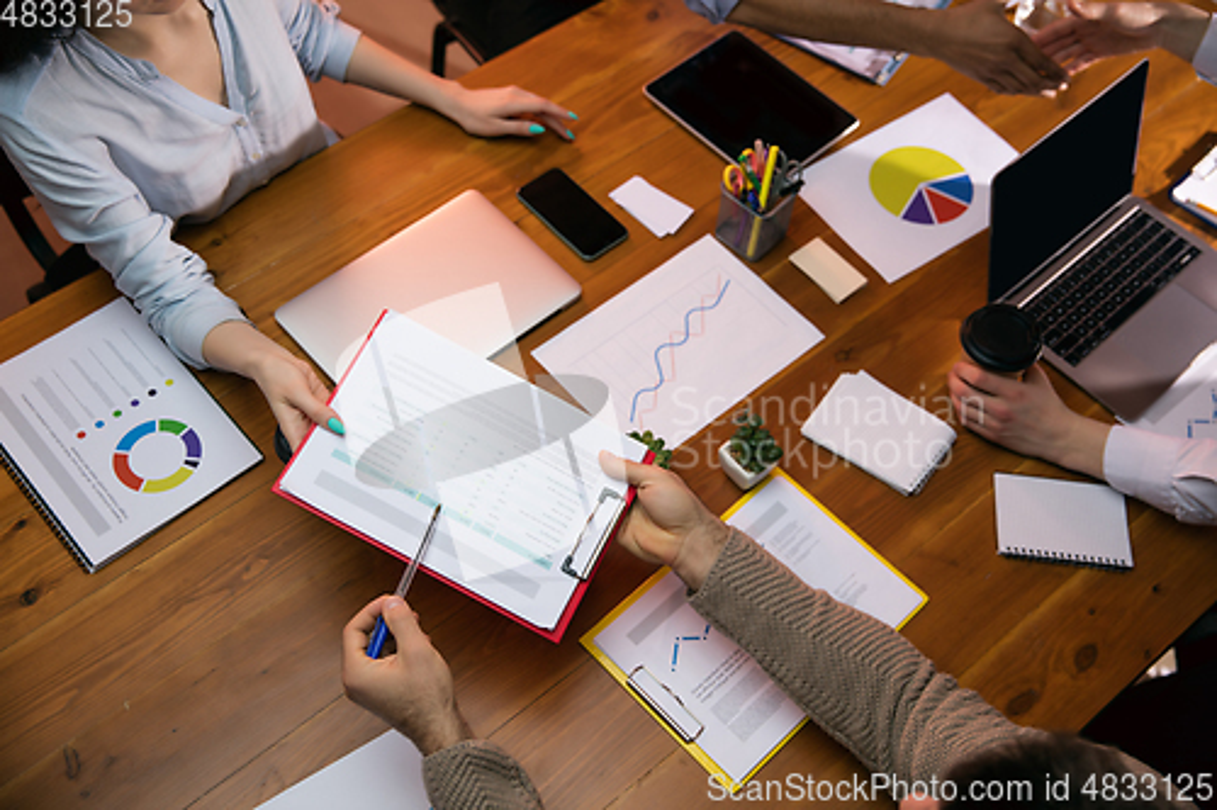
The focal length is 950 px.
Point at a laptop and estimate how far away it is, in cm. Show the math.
Pixel: (434, 285)
Opposite edges: (276, 319), (553, 261)
Size in pixels = √((553 − 276)² + (319 − 261)²) = 283 px
Actual size ≈ 32.7 cm
Distance = focal length × actual size ÷ size in pixels = 950 × 32.7 ÷ 283 = 109.8 cm
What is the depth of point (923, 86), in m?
1.295
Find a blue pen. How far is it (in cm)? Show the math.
Pixel: (402, 587)
Opposite edges: (371, 657), (441, 504)
Size in pixels = √((441 − 371)² + (657 − 504)²) = 168 px
Actual size ≈ 15.8 cm
Distance = focal length × actual size ÷ size in pixels = 950 × 15.8 ÷ 168 = 89.3 cm
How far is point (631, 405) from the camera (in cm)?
105.7
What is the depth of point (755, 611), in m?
0.923
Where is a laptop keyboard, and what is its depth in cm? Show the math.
Pixel: (1108, 285)
Opposite edges: (1045, 339), (1171, 232)
Size in pixels = √((1171 − 1045)² + (339 − 232)²) = 165 px
Actual size ≈ 19.7 cm
Distance = focal length × actual size ÷ size in pixels = 950 × 19.7 ÷ 165 = 113.4 cm
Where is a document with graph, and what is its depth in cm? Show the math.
Pixel: (470, 473)
Opposite edges: (334, 395), (597, 550)
Size in pixels = √((597 − 334)² + (550 − 395)²) = 305 px
Actual size ≈ 30.3 cm
Distance = focal length × actual size ÷ size in pixels = 950 × 30.3 ÷ 305 = 94.4 cm
